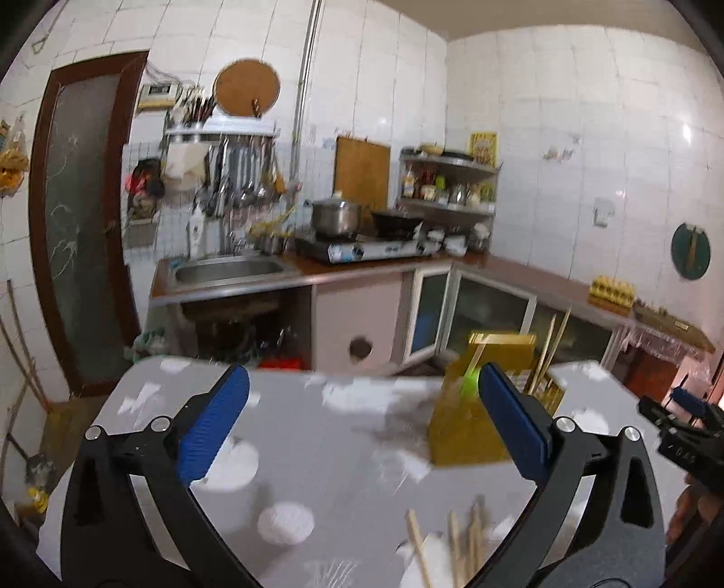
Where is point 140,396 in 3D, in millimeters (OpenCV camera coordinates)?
(-363, 177, 323)

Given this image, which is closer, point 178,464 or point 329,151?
point 178,464

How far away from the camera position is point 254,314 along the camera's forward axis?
1047mm

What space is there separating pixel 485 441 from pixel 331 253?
98.0 centimetres

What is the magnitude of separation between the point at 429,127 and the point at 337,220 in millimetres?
1371

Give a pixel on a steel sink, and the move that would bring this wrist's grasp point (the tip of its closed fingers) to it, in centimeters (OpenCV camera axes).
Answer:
[226,271], offset (-55.1, -10.5, 90.8)

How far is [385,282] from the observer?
1387mm

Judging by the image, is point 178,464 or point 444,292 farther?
point 444,292

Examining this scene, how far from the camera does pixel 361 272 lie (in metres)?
1.189

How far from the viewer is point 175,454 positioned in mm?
57

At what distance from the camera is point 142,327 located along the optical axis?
1.154 meters

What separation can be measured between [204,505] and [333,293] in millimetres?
1020

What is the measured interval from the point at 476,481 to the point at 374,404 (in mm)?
202

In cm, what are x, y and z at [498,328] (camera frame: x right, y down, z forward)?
(77.3, 22.5, 144.7)

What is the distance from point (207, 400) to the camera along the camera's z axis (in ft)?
0.256

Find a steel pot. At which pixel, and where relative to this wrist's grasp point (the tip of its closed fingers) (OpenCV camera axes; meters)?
[335,215], offset (-0.126, -0.377, 1.142)

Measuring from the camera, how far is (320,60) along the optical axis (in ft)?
4.178

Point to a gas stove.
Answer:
(362,249)

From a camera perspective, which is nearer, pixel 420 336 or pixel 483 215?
pixel 420 336

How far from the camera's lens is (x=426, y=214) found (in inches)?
83.65
